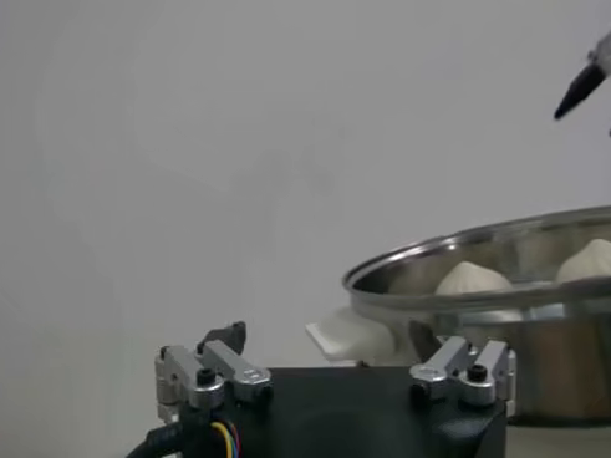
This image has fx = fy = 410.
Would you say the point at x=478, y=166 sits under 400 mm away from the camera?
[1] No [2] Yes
1
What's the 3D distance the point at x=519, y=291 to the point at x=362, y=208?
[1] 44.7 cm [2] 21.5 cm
1
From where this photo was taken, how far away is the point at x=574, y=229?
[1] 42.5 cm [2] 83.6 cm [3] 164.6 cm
1
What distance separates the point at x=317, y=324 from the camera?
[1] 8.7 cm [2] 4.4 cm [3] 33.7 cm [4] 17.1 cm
3
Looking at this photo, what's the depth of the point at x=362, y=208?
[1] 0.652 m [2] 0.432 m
1
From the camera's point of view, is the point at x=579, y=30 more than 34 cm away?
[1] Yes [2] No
1
